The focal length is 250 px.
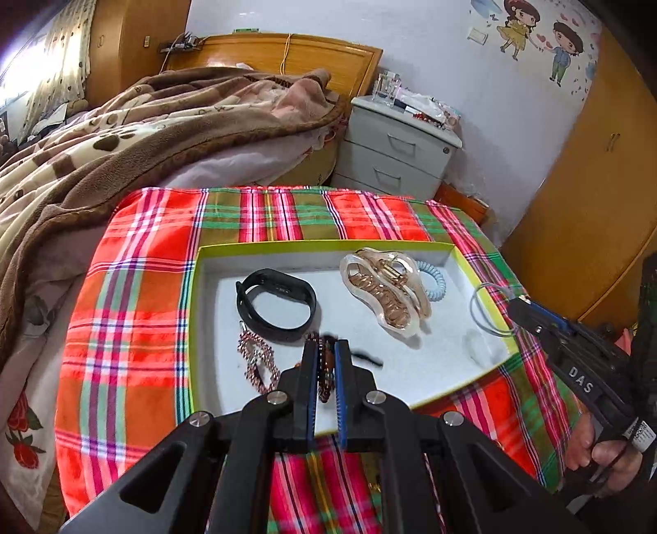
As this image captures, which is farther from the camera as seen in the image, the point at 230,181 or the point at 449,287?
the point at 230,181

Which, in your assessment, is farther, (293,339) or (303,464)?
(293,339)

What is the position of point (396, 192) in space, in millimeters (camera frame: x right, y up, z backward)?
(266, 332, -869)

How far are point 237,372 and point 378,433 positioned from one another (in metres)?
0.125

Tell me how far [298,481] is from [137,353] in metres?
0.145

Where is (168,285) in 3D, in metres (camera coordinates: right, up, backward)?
(-0.136, -0.003, -0.190)

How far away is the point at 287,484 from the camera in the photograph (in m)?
0.119

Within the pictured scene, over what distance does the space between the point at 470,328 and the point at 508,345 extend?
0.049 m

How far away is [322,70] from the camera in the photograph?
709 millimetres

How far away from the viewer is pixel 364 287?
0.222 meters

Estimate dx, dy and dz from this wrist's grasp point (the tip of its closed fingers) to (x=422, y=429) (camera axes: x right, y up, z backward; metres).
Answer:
(0.031, -0.011, 0.066)

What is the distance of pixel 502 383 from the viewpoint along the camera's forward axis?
7.85 inches

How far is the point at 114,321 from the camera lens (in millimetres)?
152

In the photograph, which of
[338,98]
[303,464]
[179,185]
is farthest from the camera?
[338,98]

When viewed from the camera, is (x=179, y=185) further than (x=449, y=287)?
Yes

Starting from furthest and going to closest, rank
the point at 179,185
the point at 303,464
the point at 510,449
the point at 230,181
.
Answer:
the point at 230,181
the point at 179,185
the point at 510,449
the point at 303,464

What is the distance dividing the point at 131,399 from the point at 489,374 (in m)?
0.313

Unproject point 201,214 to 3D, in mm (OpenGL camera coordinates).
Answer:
(-135, 74, -246)

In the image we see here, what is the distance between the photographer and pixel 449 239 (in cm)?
33.7

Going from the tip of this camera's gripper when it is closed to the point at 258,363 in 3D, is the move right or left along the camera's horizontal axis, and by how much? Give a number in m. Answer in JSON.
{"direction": "left", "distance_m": 0.047}

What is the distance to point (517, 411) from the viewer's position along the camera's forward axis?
0.181 meters

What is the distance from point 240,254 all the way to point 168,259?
2.97 inches

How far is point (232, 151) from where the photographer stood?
1.405 feet

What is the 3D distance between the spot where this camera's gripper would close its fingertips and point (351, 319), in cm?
8.5

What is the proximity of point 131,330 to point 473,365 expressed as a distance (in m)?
0.307

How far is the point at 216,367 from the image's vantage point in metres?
0.160

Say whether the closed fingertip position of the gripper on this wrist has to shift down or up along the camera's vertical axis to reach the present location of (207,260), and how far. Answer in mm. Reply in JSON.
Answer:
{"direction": "up", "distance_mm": 53}
